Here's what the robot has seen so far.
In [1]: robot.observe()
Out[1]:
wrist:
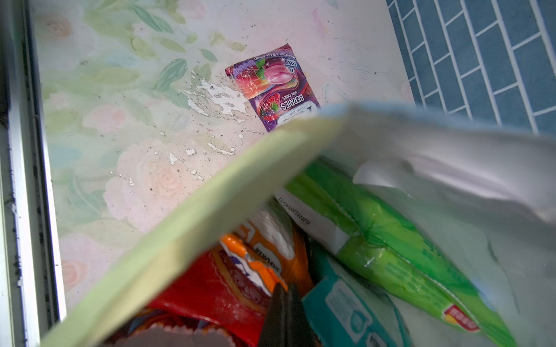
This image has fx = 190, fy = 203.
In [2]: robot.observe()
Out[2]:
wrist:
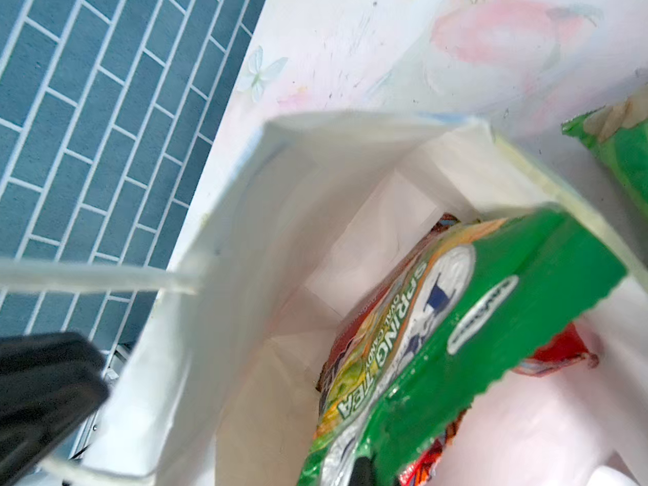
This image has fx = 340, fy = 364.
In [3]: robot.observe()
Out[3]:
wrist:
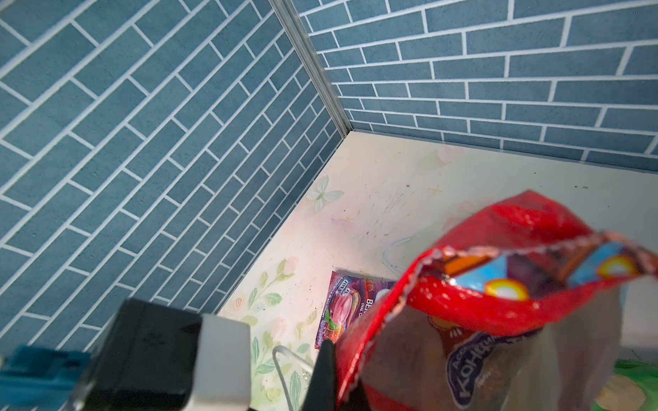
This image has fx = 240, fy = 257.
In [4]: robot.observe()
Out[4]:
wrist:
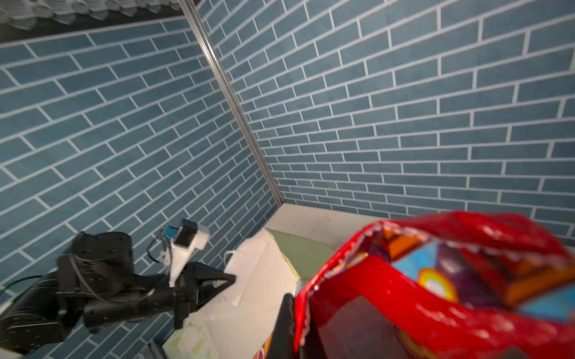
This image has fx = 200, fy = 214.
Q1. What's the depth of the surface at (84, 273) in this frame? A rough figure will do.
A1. 26cm

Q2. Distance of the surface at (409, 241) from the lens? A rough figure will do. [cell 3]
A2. 47cm

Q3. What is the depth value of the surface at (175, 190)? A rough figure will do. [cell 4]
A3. 74cm

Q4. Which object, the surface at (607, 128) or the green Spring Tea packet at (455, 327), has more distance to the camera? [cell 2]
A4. the surface at (607, 128)

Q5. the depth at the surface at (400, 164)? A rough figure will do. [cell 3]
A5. 59cm

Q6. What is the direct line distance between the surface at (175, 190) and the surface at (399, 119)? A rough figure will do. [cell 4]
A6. 77cm

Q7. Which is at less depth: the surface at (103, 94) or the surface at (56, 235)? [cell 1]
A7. the surface at (56, 235)

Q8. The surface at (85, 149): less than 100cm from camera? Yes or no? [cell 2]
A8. yes

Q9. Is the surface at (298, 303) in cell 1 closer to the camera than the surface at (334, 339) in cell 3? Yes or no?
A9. yes

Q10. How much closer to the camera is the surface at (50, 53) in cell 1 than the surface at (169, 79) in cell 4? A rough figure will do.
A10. 45cm

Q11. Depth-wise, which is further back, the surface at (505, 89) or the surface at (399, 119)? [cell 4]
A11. the surface at (399, 119)

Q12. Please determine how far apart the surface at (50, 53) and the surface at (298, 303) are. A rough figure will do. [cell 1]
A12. 38cm

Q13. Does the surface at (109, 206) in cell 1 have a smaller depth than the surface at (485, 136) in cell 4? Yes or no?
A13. yes

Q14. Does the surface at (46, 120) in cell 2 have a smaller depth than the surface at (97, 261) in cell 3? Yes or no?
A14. no

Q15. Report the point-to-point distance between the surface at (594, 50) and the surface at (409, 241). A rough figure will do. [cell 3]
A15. 35cm

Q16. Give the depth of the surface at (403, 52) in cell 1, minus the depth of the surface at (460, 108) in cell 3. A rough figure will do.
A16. 8cm

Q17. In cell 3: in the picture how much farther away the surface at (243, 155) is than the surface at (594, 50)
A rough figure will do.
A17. 27cm

